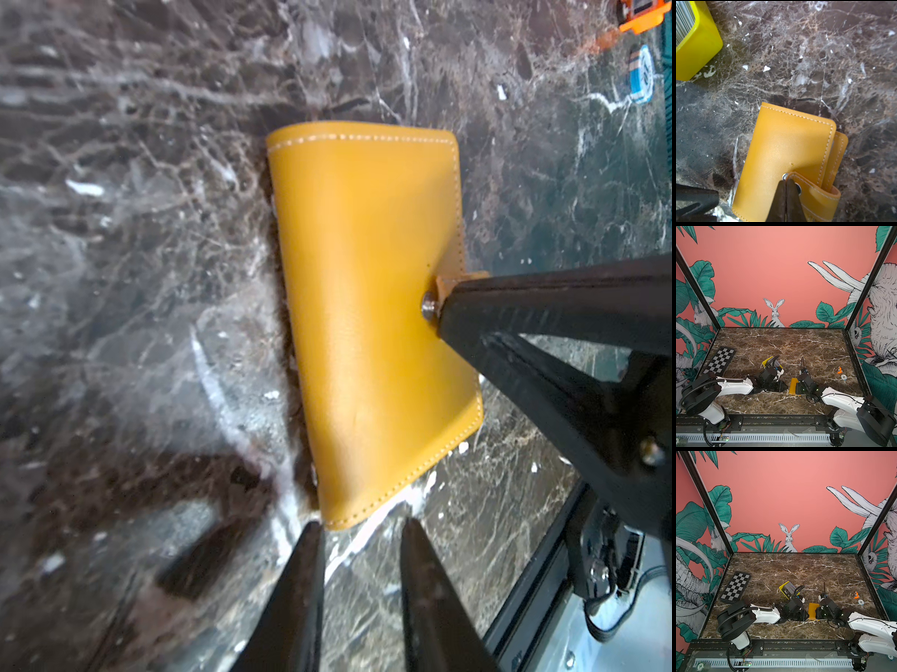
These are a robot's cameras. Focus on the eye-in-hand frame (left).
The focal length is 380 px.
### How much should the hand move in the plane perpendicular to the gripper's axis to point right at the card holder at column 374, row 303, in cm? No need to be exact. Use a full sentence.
Depth aside, aligning with the card holder at column 374, row 303 needs a move of 1 centimetre to the right and 4 centimetres up.

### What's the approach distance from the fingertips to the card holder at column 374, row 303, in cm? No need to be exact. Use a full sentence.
The axial distance from the jaws to the card holder at column 374, row 303 is 4 centimetres.

